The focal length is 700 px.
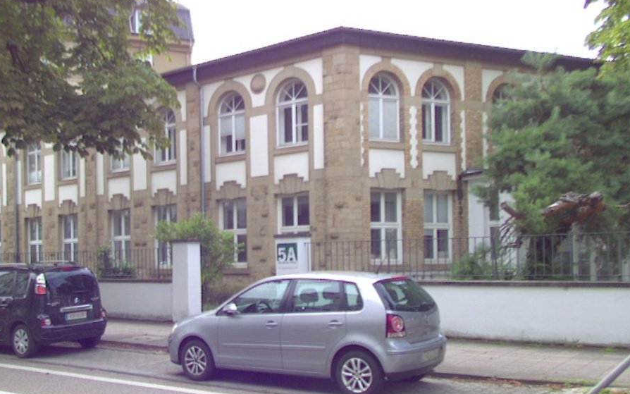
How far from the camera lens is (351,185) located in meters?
21.1

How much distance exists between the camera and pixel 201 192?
23.8 meters

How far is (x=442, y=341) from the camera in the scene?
28.2 ft

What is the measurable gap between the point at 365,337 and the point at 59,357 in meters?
6.19

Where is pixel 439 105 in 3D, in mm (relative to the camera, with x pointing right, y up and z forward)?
(3841, 2788, 23602)

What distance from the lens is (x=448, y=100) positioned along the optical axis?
77.4ft

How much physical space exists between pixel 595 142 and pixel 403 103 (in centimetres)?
690

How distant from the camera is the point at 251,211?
22.7 meters

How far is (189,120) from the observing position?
24246mm

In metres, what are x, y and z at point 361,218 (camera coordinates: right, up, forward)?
(1.32, -0.62, 21.20)

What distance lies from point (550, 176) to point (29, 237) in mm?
22425

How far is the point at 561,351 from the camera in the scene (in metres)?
11.2

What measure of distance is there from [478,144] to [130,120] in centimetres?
1218

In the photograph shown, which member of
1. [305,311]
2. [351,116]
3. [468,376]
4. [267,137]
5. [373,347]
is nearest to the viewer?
[373,347]

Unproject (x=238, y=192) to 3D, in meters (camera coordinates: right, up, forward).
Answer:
(-2.51, 0.16, 23.03)

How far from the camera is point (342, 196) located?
823 inches

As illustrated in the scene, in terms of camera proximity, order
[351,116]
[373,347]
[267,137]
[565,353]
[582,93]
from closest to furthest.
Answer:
[373,347]
[565,353]
[582,93]
[351,116]
[267,137]

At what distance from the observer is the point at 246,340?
29.4ft

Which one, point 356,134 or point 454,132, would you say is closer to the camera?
point 356,134

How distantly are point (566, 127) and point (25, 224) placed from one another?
73.2 feet

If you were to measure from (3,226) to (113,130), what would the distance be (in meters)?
16.4

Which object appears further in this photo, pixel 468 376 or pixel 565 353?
pixel 565 353

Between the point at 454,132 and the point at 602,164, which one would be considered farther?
the point at 454,132
